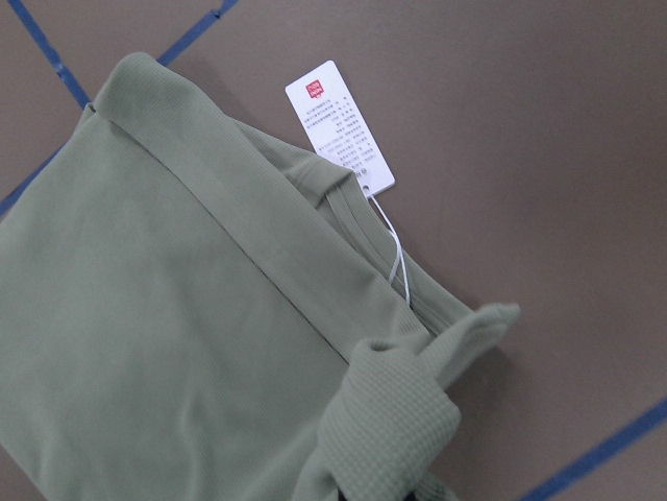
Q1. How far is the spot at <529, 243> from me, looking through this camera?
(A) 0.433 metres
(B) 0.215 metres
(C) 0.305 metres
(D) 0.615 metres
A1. (C)

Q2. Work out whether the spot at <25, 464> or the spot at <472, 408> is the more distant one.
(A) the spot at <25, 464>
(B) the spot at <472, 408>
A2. (A)

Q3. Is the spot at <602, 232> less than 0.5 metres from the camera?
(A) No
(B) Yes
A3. (B)

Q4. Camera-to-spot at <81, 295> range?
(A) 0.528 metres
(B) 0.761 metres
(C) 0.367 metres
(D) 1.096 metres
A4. (C)

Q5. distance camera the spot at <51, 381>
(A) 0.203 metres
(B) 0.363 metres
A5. (B)

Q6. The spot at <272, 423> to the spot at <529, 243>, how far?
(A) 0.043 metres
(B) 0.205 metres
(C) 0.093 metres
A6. (B)

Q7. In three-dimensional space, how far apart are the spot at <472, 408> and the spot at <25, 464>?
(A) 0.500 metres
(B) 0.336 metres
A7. (B)

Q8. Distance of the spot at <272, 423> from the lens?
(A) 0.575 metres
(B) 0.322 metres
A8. (B)

